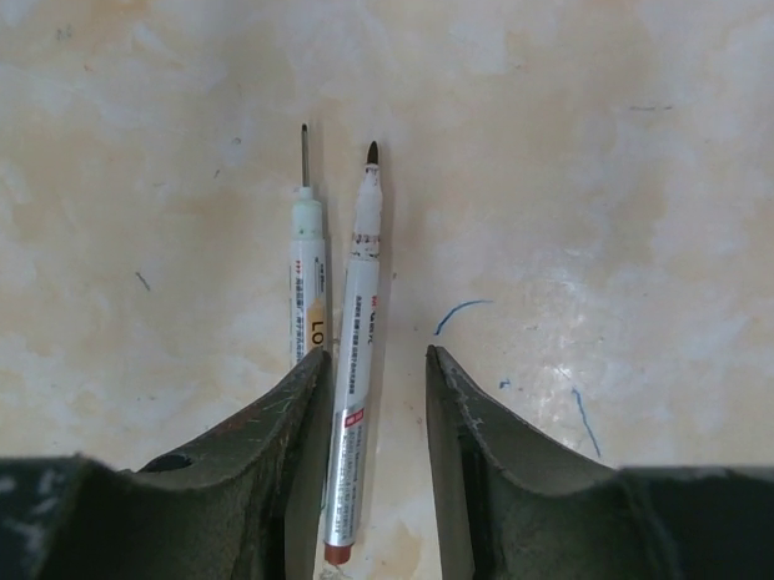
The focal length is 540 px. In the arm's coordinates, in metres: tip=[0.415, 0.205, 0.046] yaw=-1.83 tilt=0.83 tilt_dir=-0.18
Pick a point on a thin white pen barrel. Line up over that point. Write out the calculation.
Thin white pen barrel: pixel (361, 268)
Where the gripper would land: (386, 344)
Offset right in the image ≈ -0.008 m
Offset up in the image ≈ 0.024 m
Image right, in the arm's axes = (cos(yaw), sin(yaw)) = (cos(-1.83), sin(-1.83)) = (-0.256, -0.967)
Image up, in the arm's axes = (-sin(yaw), cos(yaw)) = (0.967, -0.256)
Move = offset right × image right + offset up × image up = -0.008 × (-0.256, -0.967) + 0.024 × (0.967, -0.256) = (0.025, 0.002) m
Target = tip + move = (0.415, 0.205) + (0.025, 0.002) = (0.440, 0.207) m
Length of the move = √(0.025² + 0.002²) = 0.025 m
Lined up to begin with (within 0.02 m)? 0.025 ≥ 0.02, so no
